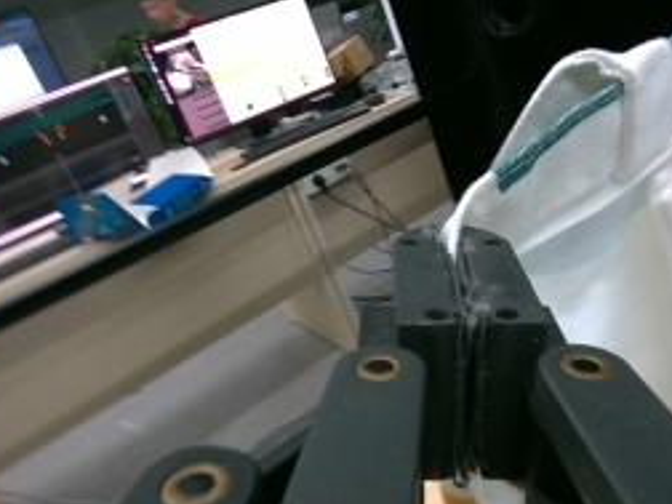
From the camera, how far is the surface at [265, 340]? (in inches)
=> Approximately 104.4 in
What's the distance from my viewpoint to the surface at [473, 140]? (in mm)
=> Approximately 1603 mm
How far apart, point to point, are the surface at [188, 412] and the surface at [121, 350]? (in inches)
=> Approximately 27.0 in
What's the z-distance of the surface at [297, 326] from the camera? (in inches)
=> Approximately 103.6 in
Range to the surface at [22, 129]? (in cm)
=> Approximately 187.9 cm
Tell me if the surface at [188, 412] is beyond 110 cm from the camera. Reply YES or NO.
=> YES
